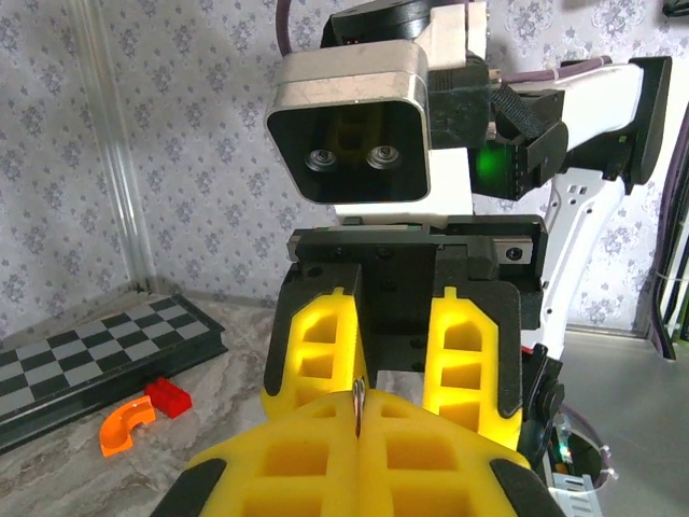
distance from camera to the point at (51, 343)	64.3 centimetres
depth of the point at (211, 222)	87.6 centimetres
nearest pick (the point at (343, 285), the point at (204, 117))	the point at (343, 285)
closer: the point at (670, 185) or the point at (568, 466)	the point at (568, 466)
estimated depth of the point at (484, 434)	10.8 centimetres
